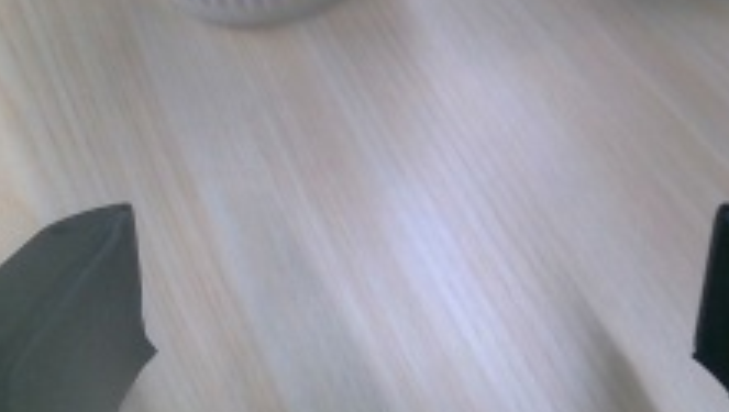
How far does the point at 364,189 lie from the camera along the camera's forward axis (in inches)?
5.41

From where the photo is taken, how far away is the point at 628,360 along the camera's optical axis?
0.121m

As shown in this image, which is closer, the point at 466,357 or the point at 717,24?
the point at 466,357

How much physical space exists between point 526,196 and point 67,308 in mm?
89

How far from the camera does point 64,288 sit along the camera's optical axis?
74 millimetres

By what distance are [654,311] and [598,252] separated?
1.4 cm

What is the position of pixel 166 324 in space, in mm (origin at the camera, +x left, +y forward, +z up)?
(35, 126, -21)

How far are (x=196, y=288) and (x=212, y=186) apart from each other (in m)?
0.021

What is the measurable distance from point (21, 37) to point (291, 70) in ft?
0.203

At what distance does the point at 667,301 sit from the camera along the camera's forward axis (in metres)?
0.125

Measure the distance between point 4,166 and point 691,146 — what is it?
0.135 meters

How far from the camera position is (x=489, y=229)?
0.133 m

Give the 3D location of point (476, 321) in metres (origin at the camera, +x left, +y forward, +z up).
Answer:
(-0.019, 0.125, -0.020)

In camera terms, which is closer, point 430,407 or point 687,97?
point 430,407

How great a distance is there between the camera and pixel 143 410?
4.70 inches

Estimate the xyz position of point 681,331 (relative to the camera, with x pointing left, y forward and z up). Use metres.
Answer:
(-0.054, 0.123, -0.021)

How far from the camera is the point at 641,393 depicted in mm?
118

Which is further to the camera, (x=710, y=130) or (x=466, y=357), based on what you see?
(x=710, y=130)

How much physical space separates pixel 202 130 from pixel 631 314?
0.290 feet

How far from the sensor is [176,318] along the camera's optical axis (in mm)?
126

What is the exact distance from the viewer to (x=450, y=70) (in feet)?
0.493
